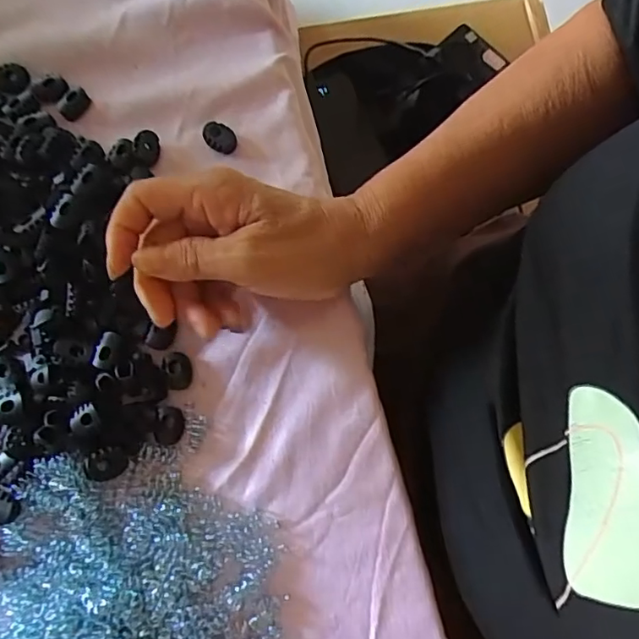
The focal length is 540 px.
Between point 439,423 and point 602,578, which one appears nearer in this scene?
point 602,578

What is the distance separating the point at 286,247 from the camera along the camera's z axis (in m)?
0.26

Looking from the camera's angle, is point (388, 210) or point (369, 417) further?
point (369, 417)

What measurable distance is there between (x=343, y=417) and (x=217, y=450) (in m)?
0.08

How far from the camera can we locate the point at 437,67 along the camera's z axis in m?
0.55

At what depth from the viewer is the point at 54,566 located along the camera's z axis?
289 mm

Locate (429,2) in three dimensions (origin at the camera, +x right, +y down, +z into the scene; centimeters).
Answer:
(39.2, -112.8, 191.0)

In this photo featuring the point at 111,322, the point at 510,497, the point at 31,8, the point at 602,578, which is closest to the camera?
the point at 602,578

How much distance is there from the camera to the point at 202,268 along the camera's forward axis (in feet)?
0.88

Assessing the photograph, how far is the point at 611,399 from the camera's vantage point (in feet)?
0.67

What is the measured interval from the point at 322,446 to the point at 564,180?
0.637 ft

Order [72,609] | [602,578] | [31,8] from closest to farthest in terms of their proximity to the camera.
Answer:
[602,578] → [72,609] → [31,8]

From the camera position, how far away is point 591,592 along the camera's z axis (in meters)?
0.20

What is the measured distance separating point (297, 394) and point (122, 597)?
0.463 feet

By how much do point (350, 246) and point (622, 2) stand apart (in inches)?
7.78

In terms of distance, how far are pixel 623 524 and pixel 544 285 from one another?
11.0 cm

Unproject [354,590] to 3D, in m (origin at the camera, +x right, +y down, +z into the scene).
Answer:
(0.019, 0.150, 0.297)

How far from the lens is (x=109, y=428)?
298 millimetres

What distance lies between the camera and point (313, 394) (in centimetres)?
31.8

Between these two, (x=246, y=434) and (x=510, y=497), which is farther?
(x=246, y=434)

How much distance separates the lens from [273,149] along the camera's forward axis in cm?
35.2

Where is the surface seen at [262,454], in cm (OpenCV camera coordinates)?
(-3.3, 7.8, 31.1)

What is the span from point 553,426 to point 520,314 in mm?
61
